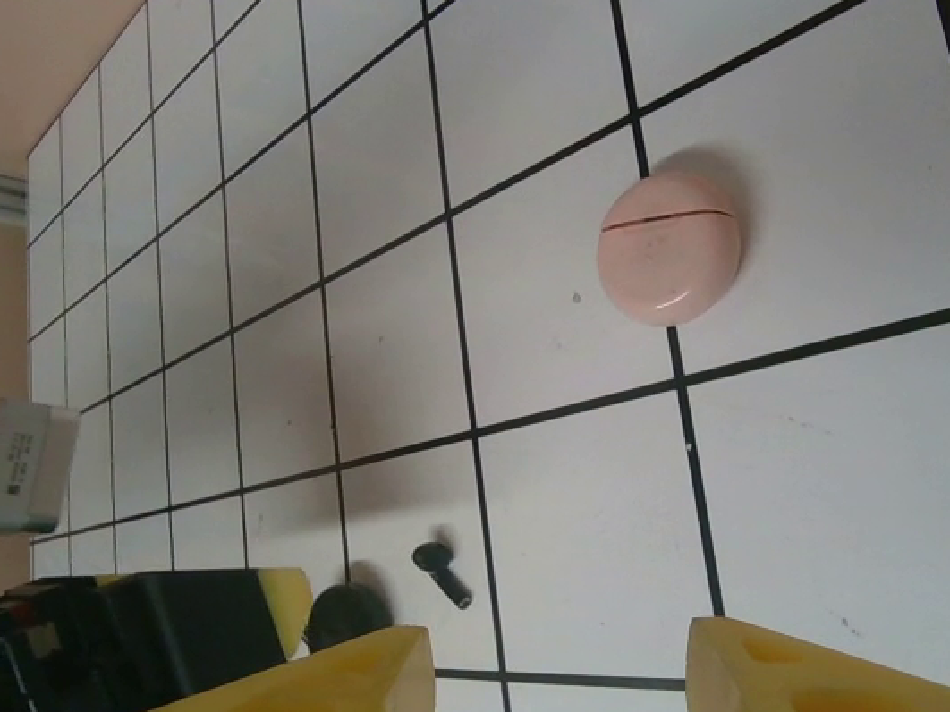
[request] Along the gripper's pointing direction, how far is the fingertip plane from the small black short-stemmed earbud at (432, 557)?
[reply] Approximately 17.4 cm
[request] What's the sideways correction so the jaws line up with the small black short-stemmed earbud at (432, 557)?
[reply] Left: 5.0 cm
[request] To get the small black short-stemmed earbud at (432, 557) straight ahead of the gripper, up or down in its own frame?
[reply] Down
